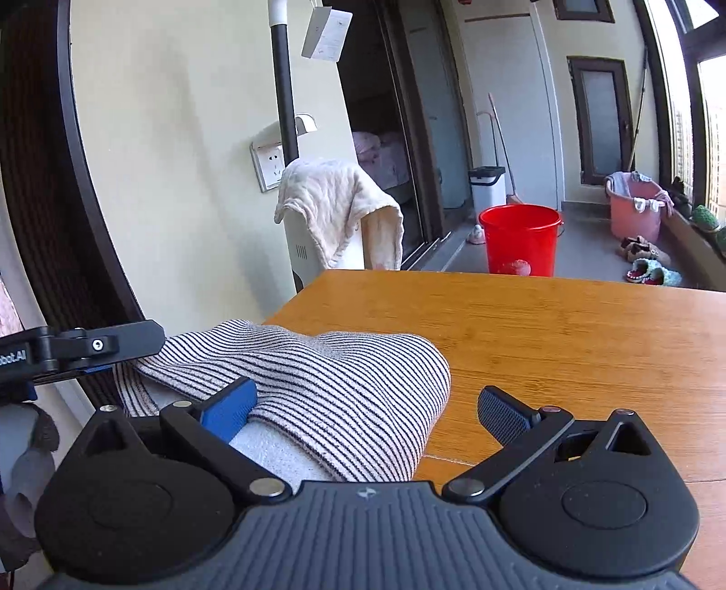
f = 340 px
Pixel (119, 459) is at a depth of 54mm.
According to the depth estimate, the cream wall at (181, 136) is 504mm from the camera.
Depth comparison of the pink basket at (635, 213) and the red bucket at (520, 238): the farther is the pink basket.
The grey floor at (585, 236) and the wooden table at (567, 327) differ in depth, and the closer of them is the wooden table.
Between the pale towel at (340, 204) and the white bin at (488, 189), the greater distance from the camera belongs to the white bin.
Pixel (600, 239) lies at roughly 1614mm from the camera.
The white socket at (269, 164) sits 685mm from the camera.
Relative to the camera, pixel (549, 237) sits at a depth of 1095mm.
